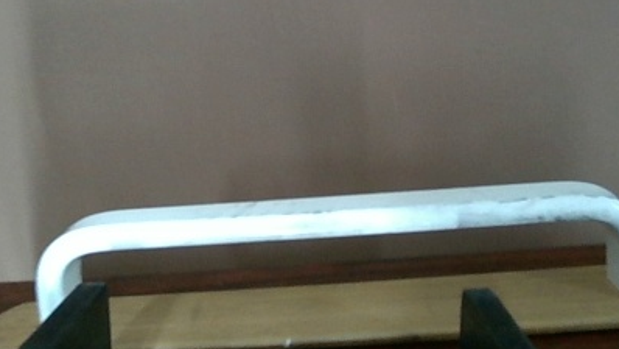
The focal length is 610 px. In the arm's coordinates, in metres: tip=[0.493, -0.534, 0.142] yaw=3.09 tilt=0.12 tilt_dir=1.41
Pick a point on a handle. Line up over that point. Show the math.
Handle: pixel (335, 222)
Where the gripper would land: (307, 152)
Offset right in the image ~ 0.014 m
Offset up in the image ~ 0.022 m, after correcting for the viewing angle (in raw pixels, the point is below the landing spot)
Image right, in the arm's axes = (cos(yaw), sin(yaw)) = (cos(3.09), sin(3.09)) = (-0.999, 0.052)
Image up, in the arm's axes = (-sin(yaw), cos(yaw)) = (-0.052, -0.999)
Move = offset right * image right + offset up * image up = 0.014 * (-0.999, 0.052) + 0.022 * (-0.052, -0.999) = (-0.015, -0.021) m
Target = tip + move = (0.493, -0.534) + (-0.015, -0.021) = (0.478, -0.555) m
Length of the move = sqrt((-0.015)**2 + (-0.021)**2) = 0.026 m
Lined up before moving (within 0.02 m)? 0.026 >= 0.02, so no
